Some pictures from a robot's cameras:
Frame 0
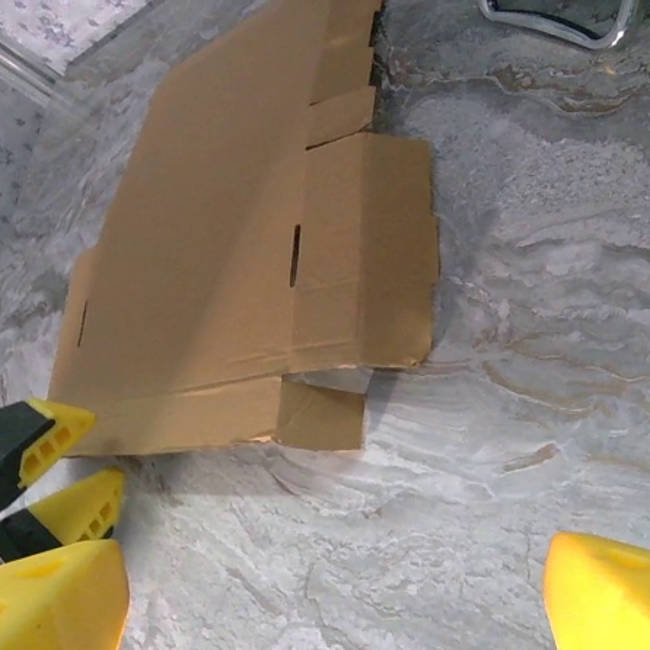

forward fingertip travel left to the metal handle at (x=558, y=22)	26.1 cm
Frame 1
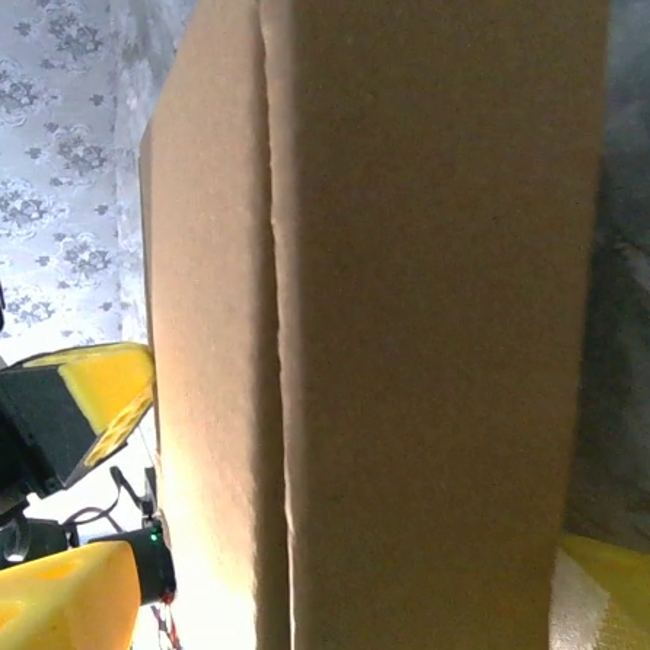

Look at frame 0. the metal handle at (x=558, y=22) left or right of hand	right
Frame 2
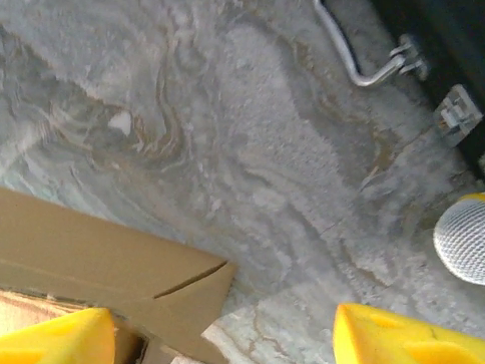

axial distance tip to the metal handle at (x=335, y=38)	24.3 cm
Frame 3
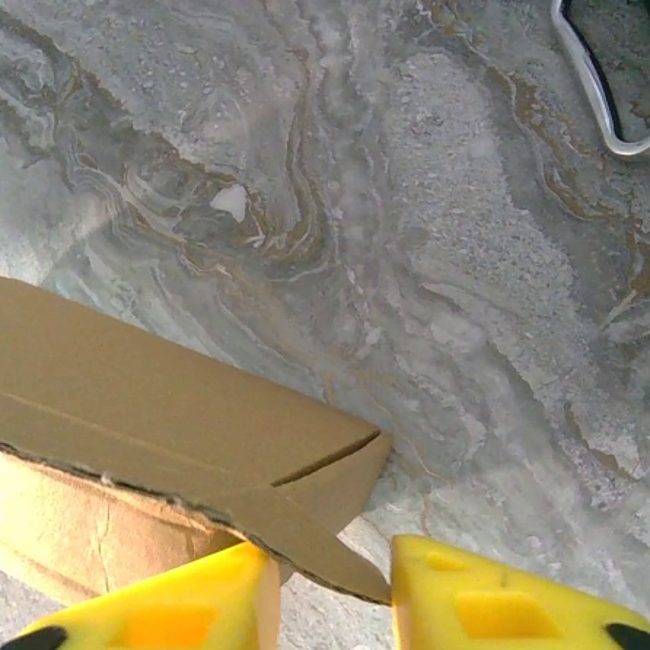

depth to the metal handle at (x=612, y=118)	25.2 cm
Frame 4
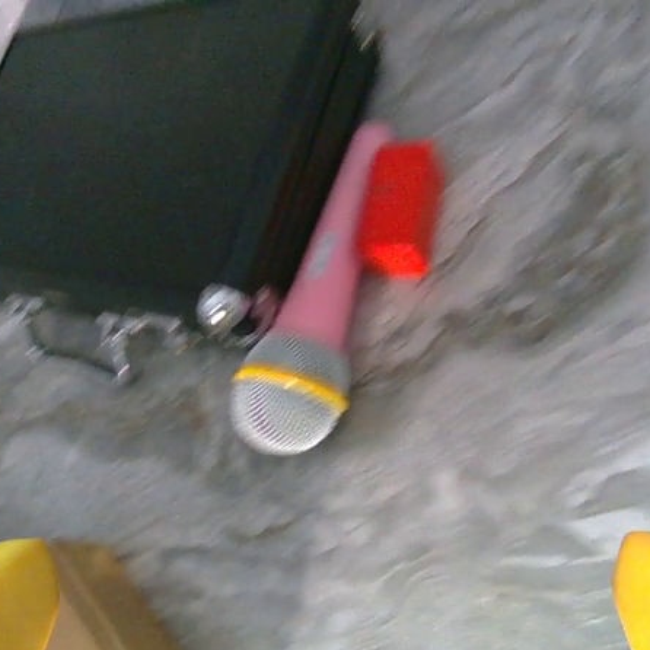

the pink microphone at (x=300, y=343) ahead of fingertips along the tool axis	16.2 cm
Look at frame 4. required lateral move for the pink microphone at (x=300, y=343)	left
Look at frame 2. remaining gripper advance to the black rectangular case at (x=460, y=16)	17.0 cm
